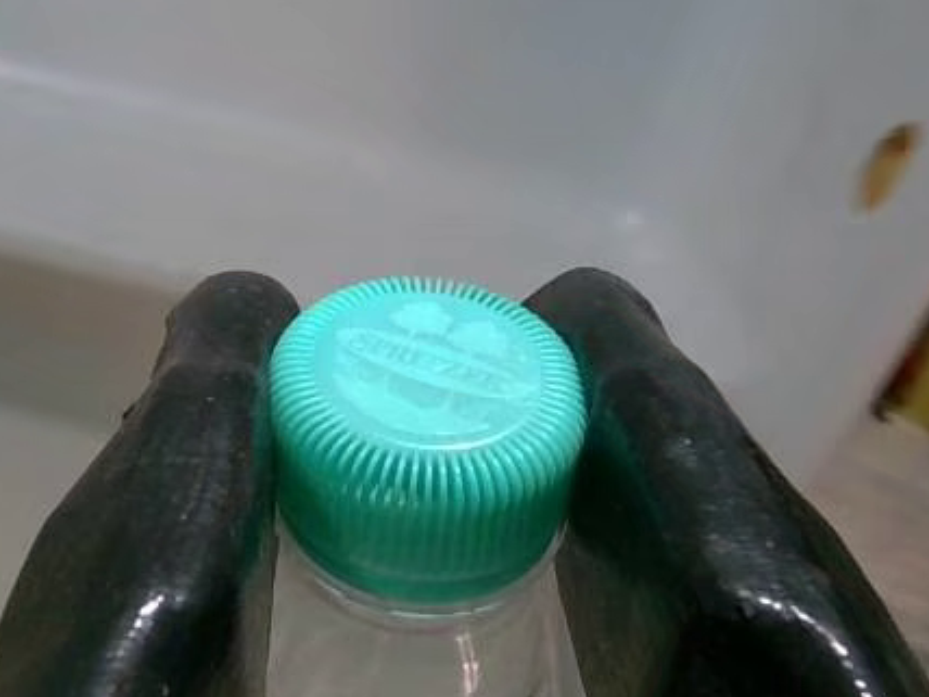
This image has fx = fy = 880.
Before I do anything, I need to know how wide the green cap is.
[A] 1.0 inches
[B] 6.7 inches
[C] 3.6 inches
[D] 1.9 inches
Answer: [A] 1.0 inches
